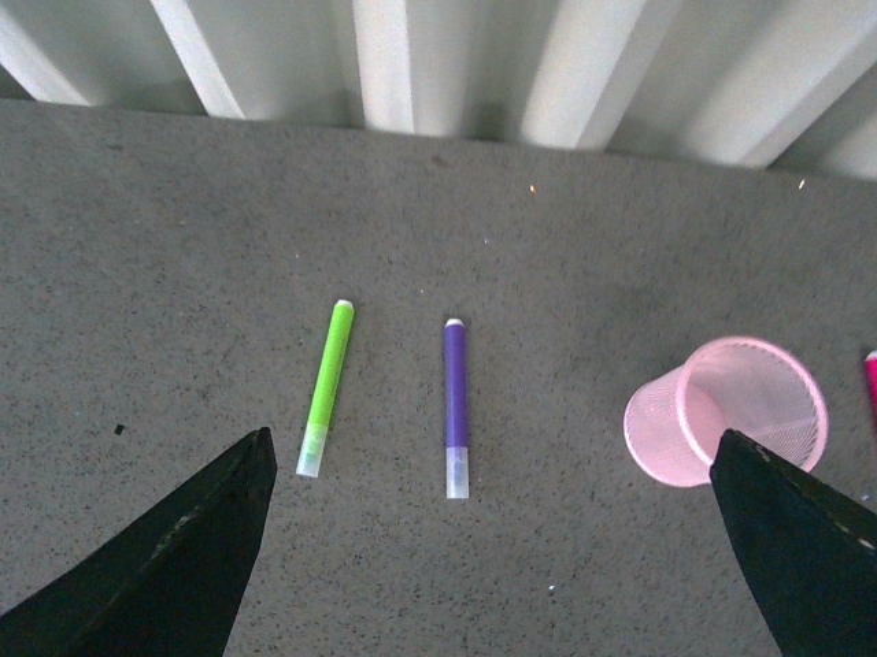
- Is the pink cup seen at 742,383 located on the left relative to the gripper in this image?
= no
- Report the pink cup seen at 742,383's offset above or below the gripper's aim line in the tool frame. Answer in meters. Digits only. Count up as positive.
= -0.139
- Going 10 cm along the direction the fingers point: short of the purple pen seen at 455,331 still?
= yes
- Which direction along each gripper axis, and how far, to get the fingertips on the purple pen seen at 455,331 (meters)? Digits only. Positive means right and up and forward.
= [0.005, -0.134, 0.281]
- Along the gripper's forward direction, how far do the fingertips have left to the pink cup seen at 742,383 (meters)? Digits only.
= 0.220
